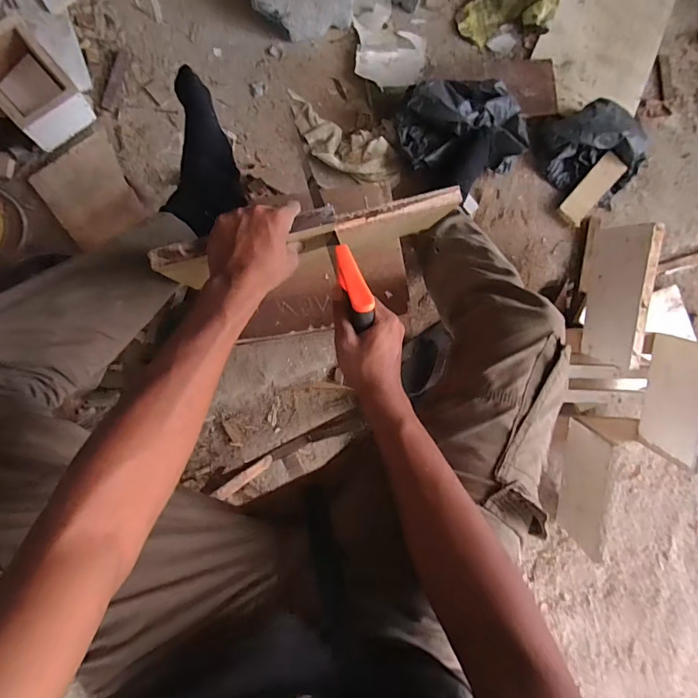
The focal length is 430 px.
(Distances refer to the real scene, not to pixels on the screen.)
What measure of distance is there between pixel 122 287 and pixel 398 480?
1.321 ft

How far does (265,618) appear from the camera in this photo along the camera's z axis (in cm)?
38.7

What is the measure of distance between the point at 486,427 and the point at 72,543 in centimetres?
37.2

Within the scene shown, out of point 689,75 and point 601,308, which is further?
point 689,75

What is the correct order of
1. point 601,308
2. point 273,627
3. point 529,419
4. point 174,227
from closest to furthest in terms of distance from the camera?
1. point 273,627
2. point 529,419
3. point 174,227
4. point 601,308

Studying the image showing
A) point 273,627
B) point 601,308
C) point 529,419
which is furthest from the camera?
point 601,308

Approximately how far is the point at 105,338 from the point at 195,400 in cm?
23.7

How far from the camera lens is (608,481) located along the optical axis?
82.2 centimetres

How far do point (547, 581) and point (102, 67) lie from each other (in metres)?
1.481

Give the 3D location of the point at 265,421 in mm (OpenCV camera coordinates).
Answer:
(-182, 156, 927)

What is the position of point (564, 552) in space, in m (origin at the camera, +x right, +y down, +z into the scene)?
(0.495, 0.468, 1.001)

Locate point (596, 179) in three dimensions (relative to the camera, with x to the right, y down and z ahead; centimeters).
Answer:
(54.5, -37.5, 93.5)

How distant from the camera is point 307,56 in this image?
89.4cm

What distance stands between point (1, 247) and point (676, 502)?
159.6cm

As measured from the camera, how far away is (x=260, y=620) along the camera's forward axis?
386 millimetres

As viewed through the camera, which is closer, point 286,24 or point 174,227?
point 174,227

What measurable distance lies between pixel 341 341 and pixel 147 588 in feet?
0.974

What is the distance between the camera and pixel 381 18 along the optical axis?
90.5 centimetres

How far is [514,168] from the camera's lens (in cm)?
93.7

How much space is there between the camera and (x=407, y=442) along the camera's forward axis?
421 mm

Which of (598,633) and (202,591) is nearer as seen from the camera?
(202,591)

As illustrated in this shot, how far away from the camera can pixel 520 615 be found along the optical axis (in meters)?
0.328

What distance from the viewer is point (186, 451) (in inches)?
14.01
